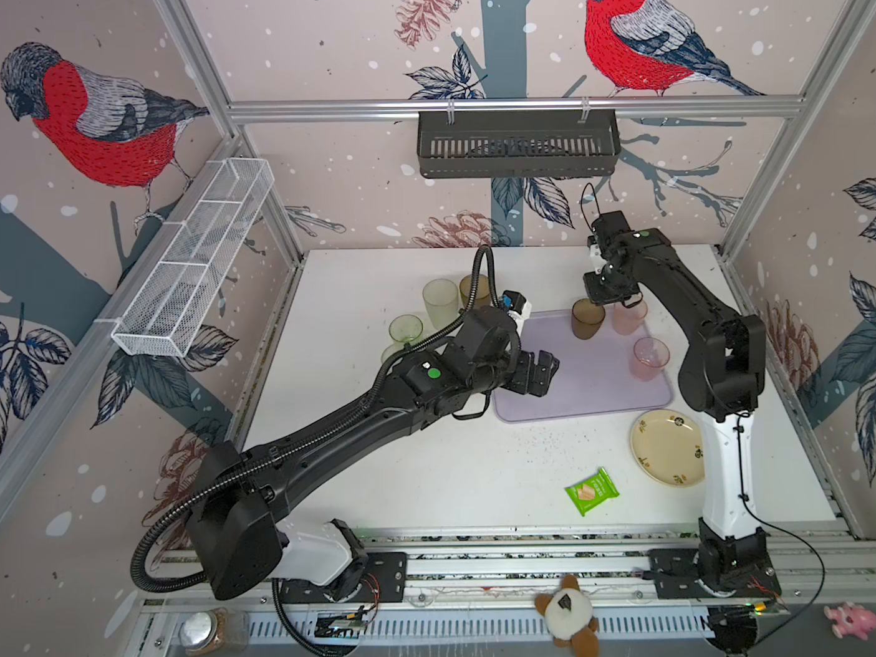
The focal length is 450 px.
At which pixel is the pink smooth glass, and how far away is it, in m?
(644, 365), 0.922 m
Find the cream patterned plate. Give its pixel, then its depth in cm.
(666, 445), 87.3 cm
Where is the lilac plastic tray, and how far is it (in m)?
(595, 376), 0.985 m
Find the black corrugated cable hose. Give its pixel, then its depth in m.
(461, 318), 0.583 m
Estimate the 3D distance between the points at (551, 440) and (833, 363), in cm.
56.6
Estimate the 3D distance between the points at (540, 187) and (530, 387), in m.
0.61
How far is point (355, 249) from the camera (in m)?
1.25
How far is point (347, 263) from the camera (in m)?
1.22
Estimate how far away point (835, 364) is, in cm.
87.4
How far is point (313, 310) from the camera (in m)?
1.11
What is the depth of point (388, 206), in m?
1.17
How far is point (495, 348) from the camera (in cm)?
58.2
